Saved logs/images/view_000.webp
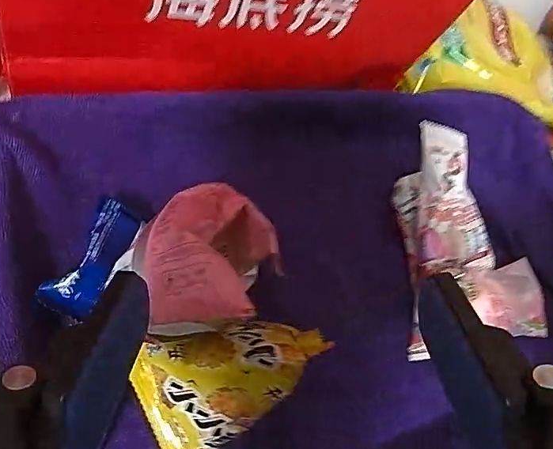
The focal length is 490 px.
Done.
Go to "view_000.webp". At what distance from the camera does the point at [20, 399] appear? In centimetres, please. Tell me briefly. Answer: It's about 7.2 centimetres away.
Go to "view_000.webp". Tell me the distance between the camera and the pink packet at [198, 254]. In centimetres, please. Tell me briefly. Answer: Somewhere near 15.8 centimetres.
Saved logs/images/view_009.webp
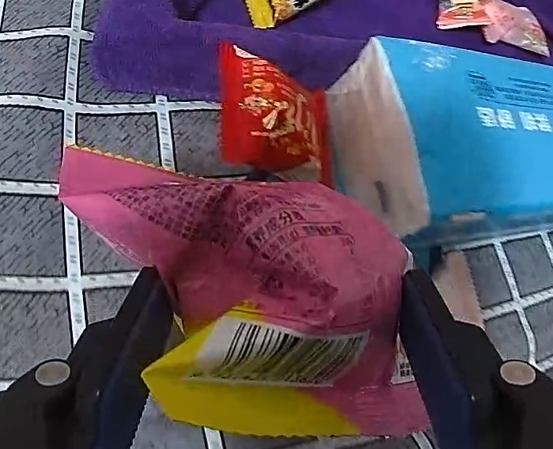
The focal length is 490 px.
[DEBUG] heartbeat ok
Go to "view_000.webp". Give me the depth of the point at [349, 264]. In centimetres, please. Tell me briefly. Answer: Maybe 25.7 centimetres.
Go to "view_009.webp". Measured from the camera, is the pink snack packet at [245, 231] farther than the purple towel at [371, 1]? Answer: nope
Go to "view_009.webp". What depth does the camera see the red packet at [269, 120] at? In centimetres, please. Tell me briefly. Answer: Around 18.8 centimetres.
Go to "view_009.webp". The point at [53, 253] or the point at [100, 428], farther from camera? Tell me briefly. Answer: The more distant is the point at [53, 253].
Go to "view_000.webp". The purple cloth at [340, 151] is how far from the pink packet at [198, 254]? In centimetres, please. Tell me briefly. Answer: They're about 14.3 centimetres apart.
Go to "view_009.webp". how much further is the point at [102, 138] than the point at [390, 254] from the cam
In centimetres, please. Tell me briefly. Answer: The point at [102, 138] is farther by 8.4 centimetres.
